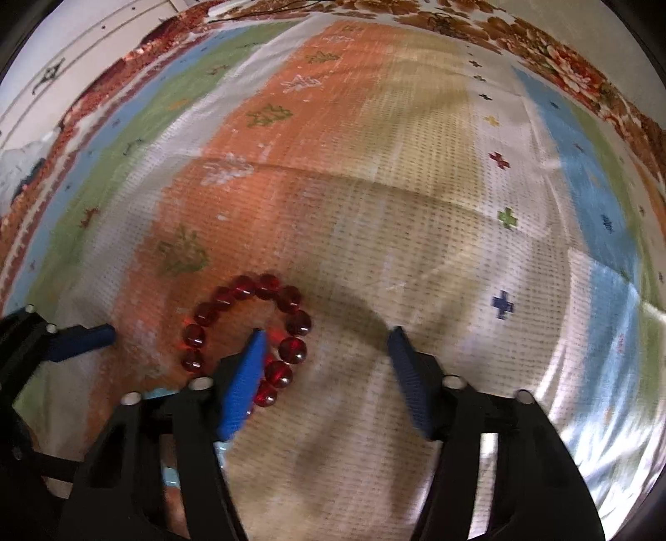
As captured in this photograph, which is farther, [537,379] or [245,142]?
[245,142]

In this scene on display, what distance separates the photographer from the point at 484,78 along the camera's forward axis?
0.688ft

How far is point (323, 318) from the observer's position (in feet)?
0.395

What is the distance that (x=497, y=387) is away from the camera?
0.329ft

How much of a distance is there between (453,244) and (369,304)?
0.058 m

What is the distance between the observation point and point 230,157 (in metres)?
0.164

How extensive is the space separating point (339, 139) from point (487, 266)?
0.418 feet

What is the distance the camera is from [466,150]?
0.155m

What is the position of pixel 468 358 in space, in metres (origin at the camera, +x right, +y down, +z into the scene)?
(0.067, 0.042, 0.108)

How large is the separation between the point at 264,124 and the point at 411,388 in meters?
0.204

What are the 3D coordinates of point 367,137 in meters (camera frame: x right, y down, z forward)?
(0.025, -0.095, 0.162)

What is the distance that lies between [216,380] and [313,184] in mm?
119

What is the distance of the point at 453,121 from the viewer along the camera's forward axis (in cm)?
16.9

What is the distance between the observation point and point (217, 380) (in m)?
0.077

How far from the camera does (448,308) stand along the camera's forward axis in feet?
0.385

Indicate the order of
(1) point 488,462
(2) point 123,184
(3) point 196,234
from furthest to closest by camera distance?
(2) point 123,184, (3) point 196,234, (1) point 488,462

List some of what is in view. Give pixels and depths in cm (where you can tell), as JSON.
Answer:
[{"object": "cloth", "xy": [416, 187], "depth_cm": 14.4}, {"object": "red bead bracelet", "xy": [246, 329]}]

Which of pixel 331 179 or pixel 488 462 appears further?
pixel 331 179
